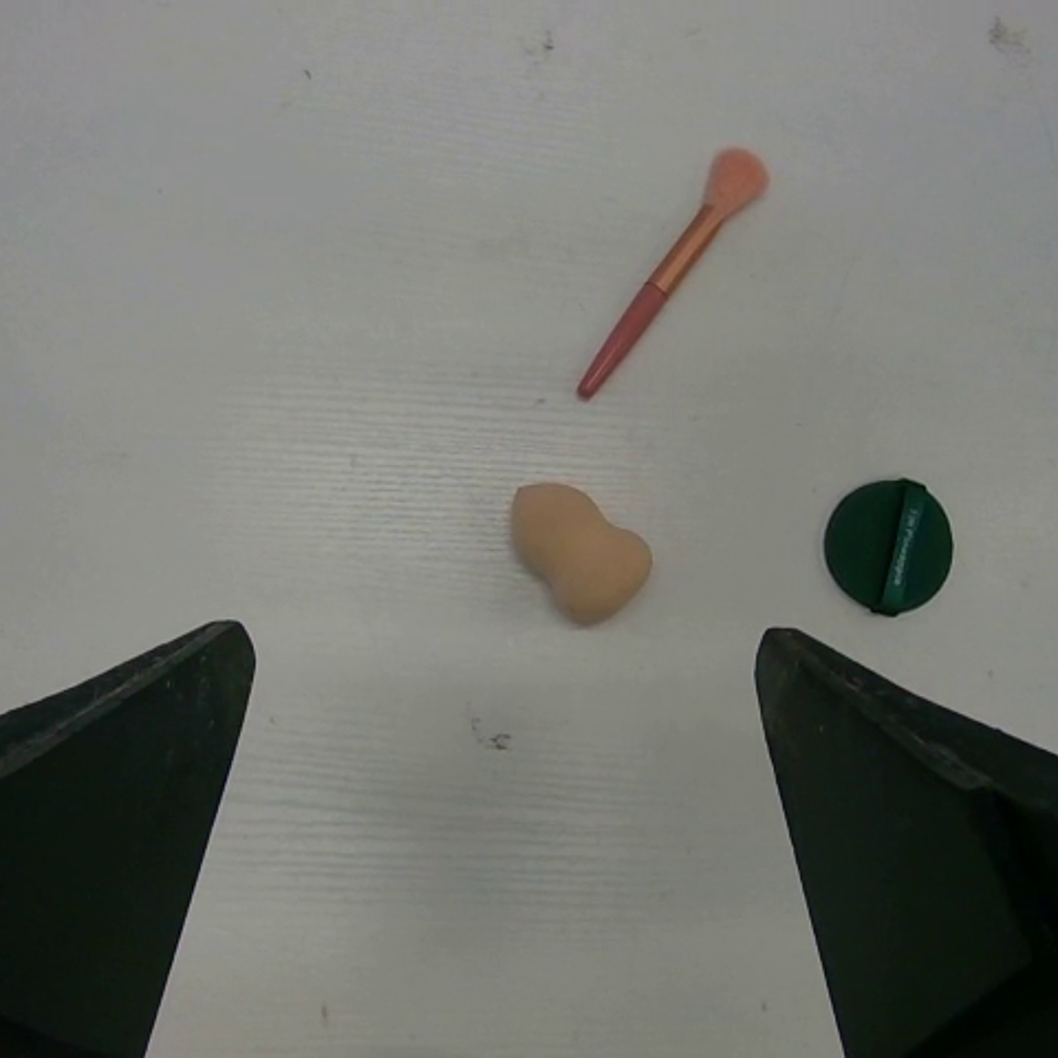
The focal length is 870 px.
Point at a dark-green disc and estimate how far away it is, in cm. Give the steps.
Pixel: (889, 545)
Edges: (860, 488), (918, 604)
Size in the image = √((918 - 860)² + (604 - 488)²) = 130 px
Physical size ≈ 5.0 cm
Depth = focal length · physical size / size in the image = 870 · 5.0 / 130 = 33.5 cm
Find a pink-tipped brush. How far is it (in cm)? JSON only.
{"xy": [737, 181], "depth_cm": 33.6}
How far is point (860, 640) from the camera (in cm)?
33.4
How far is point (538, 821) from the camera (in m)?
0.32
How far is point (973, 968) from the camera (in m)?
0.08
